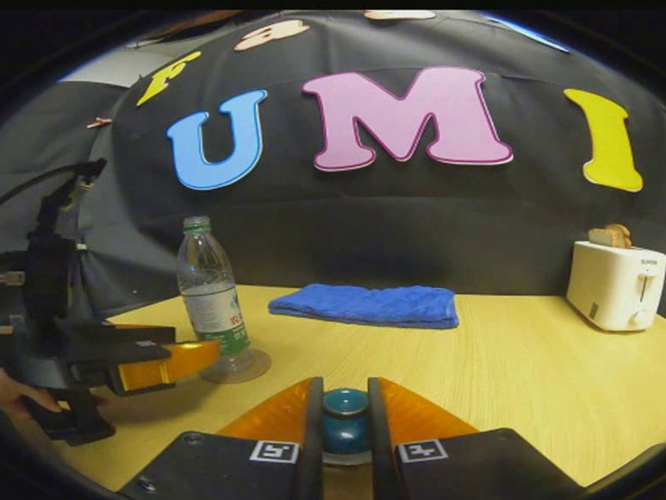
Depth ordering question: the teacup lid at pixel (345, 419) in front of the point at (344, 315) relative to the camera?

Yes.

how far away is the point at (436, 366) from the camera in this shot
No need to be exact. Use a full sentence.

Along the camera's viewing axis, the point at (436, 366) is 0.26 m out.

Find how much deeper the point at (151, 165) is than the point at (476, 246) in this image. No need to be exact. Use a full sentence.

The point at (151, 165) is more remote from the camera than the point at (476, 246) by 0.10 m.

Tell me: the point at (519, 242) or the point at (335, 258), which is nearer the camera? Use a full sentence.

Checking the point at (519, 242) against the point at (335, 258), the one with less depth is the point at (519, 242).

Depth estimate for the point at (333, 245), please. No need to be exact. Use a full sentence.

The range from the camera to the point at (333, 245) is 0.57 m.

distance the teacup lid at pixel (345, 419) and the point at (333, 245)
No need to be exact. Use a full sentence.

The 3D distance between the teacup lid at pixel (345, 419) and the point at (333, 245) comes to 0.49 m.

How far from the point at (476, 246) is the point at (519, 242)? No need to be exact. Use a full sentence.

The straight-line distance between the point at (519, 242) and the point at (476, 246) is 0.10 m.

